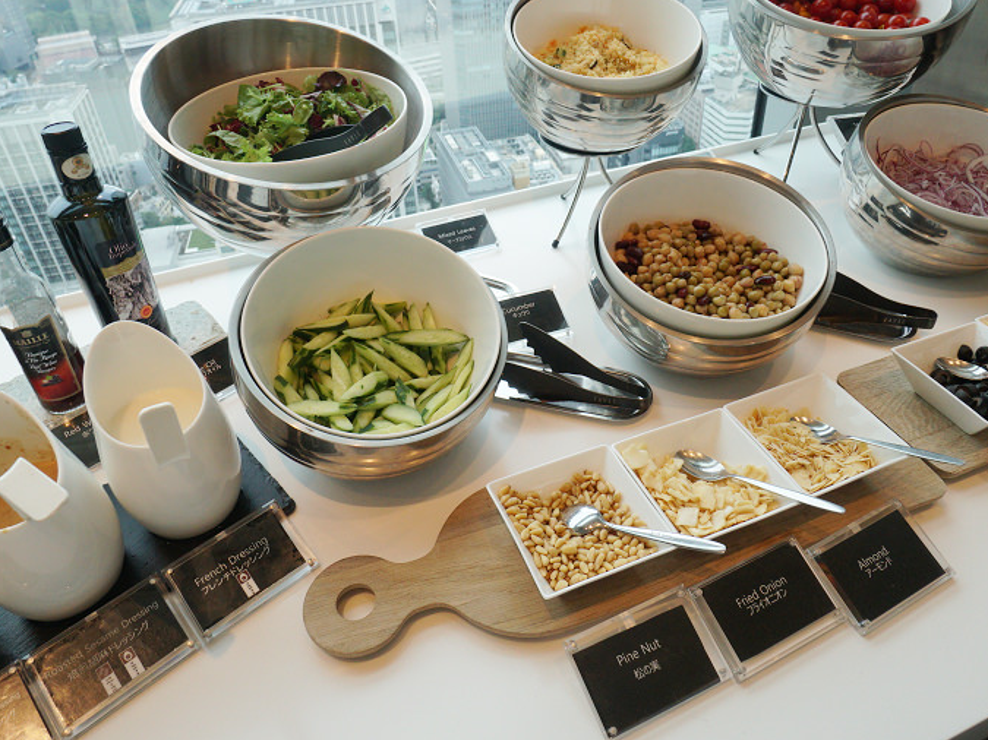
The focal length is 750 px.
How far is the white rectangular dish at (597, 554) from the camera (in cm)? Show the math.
Endpoints: (515, 543), (646, 490)
Real size ≈ 16.6 cm
Apparent size = √((646 - 515)² + (543 - 490)²) = 141 px
Distance from the camera = focal length · real size / apparent size = 750 · 16.6 / 141 = 88.3 cm
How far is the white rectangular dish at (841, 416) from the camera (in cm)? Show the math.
Endpoints: (725, 407), (904, 458)
Real size ≈ 24.5 cm
Apparent size = √((904 - 725)² + (458 - 407)²) = 186 px
Distance from the camera = focal length · real size / apparent size = 750 · 24.5 / 186 = 98.8 cm
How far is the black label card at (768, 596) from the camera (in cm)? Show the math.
Endpoints: (719, 626), (813, 571)
Real size ≈ 11.7 cm
Apparent size = √((813 - 719)² + (626 - 571)²) = 109 px
Distance from the camera = focal length · real size / apparent size = 750 · 11.7 / 109 = 80.5 cm
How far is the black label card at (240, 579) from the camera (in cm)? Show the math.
Endpoints: (182, 603), (291, 531)
Real size ≈ 14.5 cm
Apparent size = √((291 - 182)² + (603 - 531)²) = 131 px
Distance from the camera = focal length · real size / apparent size = 750 · 14.5 / 131 = 83.0 cm
